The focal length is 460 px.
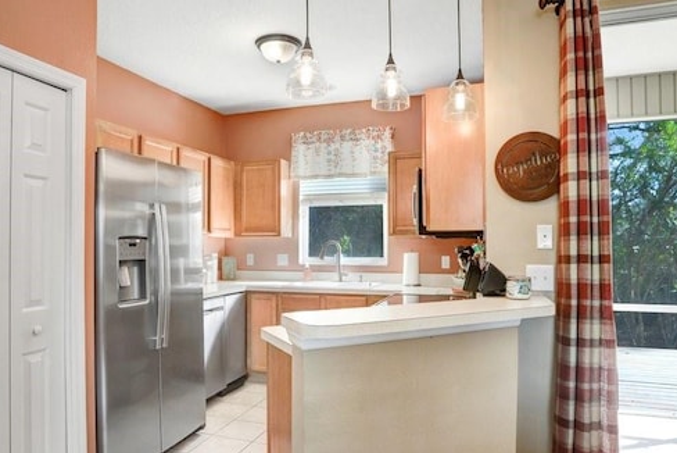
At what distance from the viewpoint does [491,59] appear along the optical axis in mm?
2364

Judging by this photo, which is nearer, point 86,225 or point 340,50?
point 86,225

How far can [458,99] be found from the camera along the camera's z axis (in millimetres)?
2185

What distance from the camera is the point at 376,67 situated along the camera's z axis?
147 inches

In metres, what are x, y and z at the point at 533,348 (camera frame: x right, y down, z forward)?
(0.93, 0.58, 2.22)

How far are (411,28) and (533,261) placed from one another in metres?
1.75

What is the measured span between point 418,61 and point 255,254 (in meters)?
2.50

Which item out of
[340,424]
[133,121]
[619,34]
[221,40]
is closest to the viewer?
[340,424]

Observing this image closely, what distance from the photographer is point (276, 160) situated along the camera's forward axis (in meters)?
4.54

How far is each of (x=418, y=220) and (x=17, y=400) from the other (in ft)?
8.01

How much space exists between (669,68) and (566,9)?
1.42 meters

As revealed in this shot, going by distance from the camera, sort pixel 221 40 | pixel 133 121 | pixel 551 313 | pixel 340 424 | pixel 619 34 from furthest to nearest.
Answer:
pixel 133 121, pixel 221 40, pixel 619 34, pixel 551 313, pixel 340 424

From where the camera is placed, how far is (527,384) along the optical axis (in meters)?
2.22

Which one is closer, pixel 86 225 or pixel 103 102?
pixel 86 225

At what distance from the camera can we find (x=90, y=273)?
2.27 m

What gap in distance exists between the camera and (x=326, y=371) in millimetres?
1432

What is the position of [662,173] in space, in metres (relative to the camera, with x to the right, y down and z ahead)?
(1.85, -0.30, 2.73)

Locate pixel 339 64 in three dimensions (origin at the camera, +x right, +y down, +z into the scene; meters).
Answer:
(0.00, -1.27, 3.67)

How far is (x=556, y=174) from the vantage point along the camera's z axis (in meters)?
2.22

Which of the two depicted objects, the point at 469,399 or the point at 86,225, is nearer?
the point at 469,399

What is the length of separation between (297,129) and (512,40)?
2770mm

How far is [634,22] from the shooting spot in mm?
2240

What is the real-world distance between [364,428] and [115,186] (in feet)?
5.86
